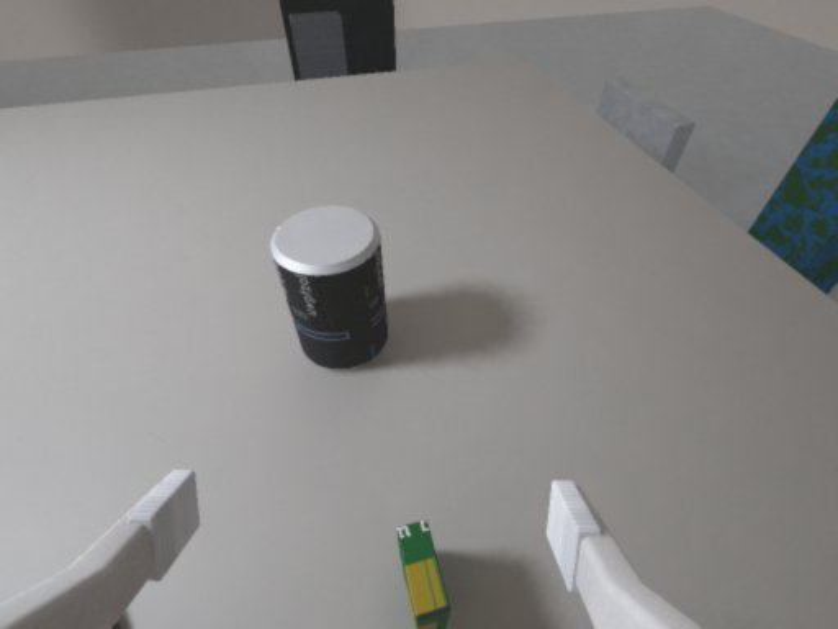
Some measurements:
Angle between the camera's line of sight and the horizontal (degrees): 47
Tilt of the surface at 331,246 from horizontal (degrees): 0
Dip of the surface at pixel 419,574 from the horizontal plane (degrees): 0
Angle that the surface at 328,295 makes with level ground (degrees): 90
